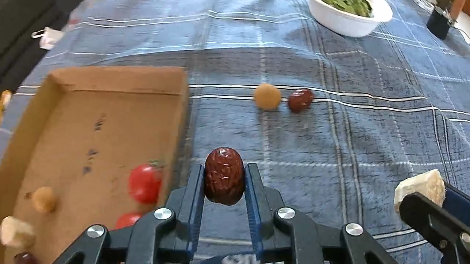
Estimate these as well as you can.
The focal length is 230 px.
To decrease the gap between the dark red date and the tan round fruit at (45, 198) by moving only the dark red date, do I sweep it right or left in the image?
left
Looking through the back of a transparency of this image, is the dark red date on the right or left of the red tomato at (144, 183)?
left
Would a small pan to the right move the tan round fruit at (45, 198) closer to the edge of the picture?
yes
